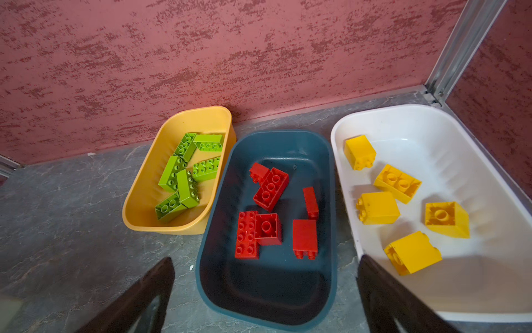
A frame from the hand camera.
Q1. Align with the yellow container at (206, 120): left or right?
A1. left

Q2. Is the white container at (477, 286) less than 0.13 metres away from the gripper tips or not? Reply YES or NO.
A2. NO

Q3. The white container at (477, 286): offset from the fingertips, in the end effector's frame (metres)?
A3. 0.241 metres right; 0.122 metres down; 0.063 metres forward

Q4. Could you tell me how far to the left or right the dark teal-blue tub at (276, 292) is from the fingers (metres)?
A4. 0.020 metres right

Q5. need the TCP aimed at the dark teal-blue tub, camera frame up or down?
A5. down

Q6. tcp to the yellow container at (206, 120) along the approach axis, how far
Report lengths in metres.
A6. 0.355 metres

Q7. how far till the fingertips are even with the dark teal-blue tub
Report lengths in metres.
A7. 0.087 metres

